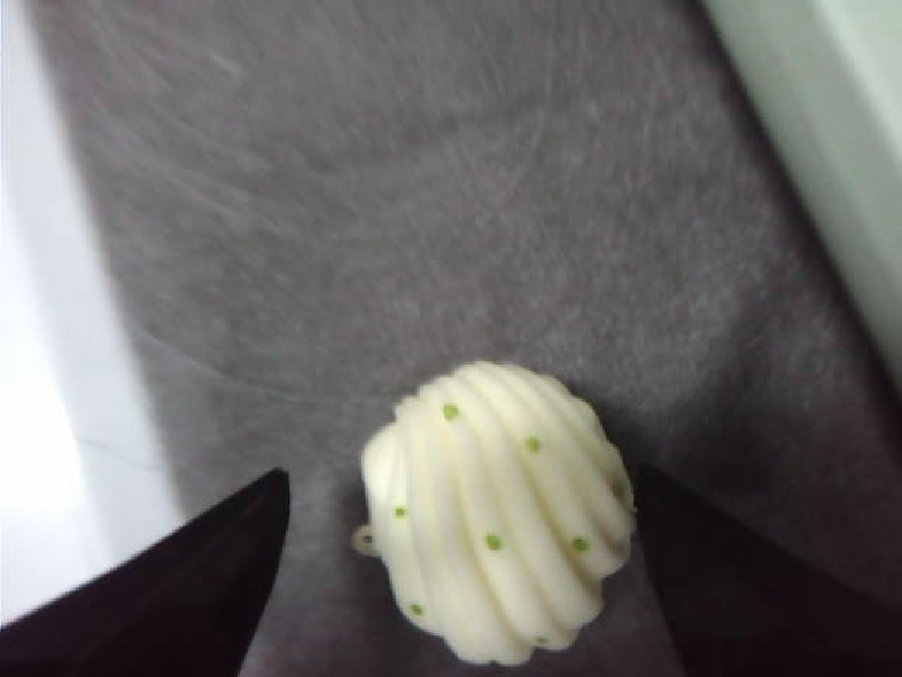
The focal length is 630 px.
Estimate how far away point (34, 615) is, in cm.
7.4
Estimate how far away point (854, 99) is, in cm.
10.8
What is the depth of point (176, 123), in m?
0.158
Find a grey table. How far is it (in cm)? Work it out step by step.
Position in the image: (424, 212)
Edge pixels: (133, 338), (861, 338)
Size in pixels = 861 − 133 = 728 px
Physical size ≈ 17.3 cm
Distance = focal length × physical size / size in pixels = 630 × 17.3 / 728 = 15.0 cm
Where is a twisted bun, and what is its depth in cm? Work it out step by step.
Position in the image: (493, 529)
Edge pixels: (430, 382), (569, 645)
Size in pixels = √((569 − 430)² + (645 − 382)²) = 297 px
Physical size ≈ 5.5 cm
Distance = focal length × physical size / size in pixels = 630 × 5.5 / 297 = 11.7 cm
